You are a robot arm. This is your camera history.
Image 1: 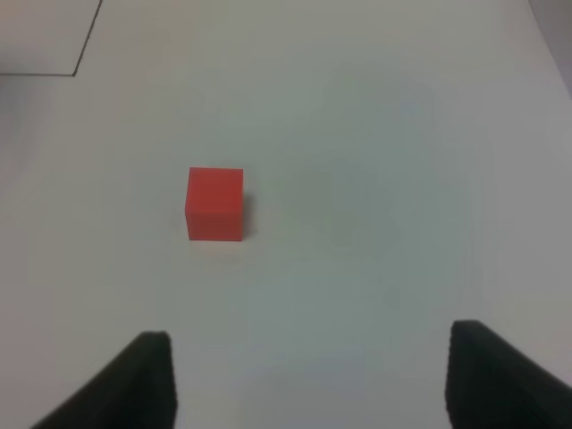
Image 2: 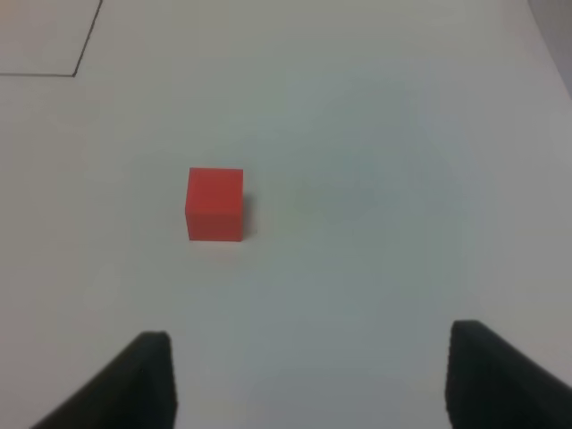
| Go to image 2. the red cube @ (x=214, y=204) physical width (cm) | 4.1 |
